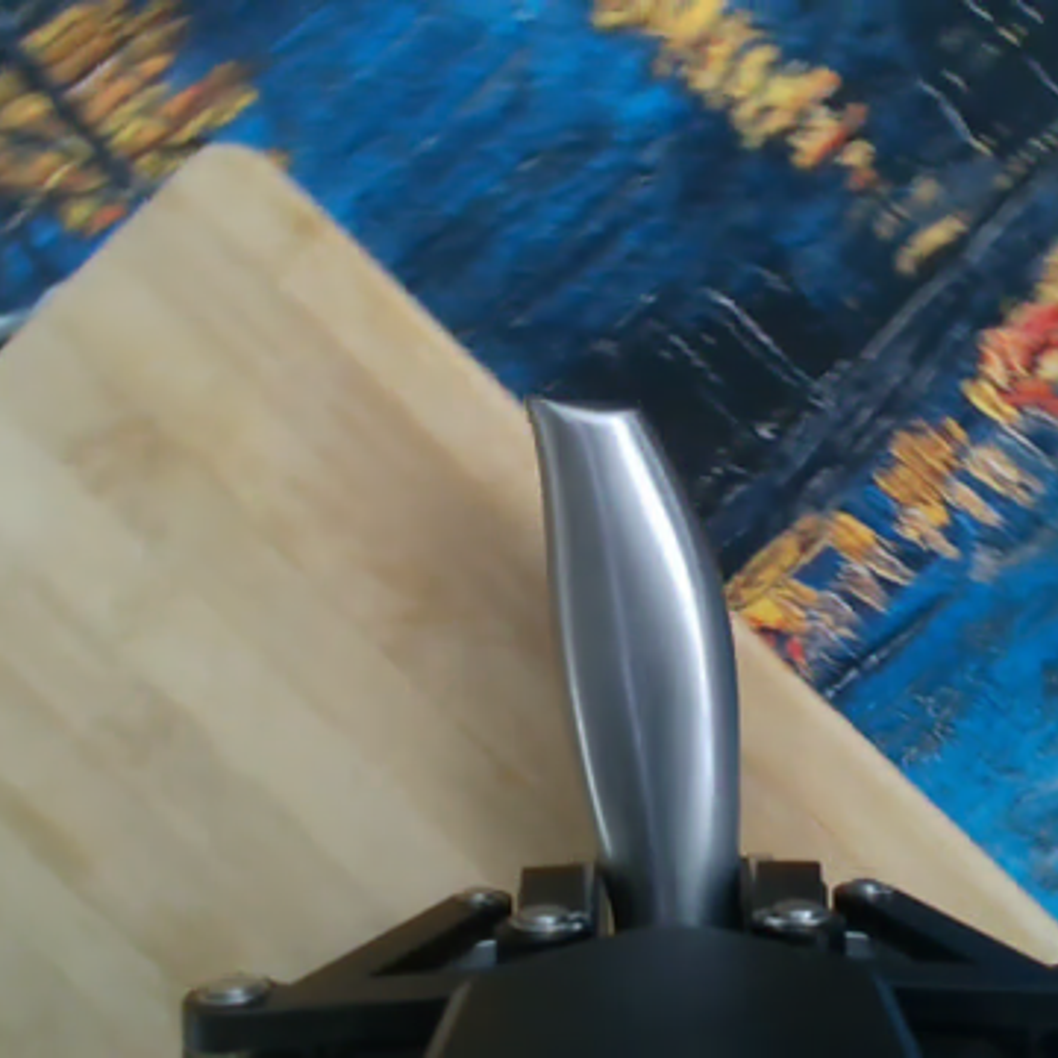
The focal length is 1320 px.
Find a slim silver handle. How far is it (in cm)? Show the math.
Position in the image: (645, 633)
Edge pixels: (565, 672), (730, 646)
Span in pixels = sqrt((730 - 565)**2 + (672 - 646)**2) = 167 px
True span ~ 2.1 cm
Distance = focal length * true span / span in pixels = 1320 * 2.1 / 167 = 16.6 cm
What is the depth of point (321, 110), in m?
0.30
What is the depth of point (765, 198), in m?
0.30
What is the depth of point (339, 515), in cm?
29.2
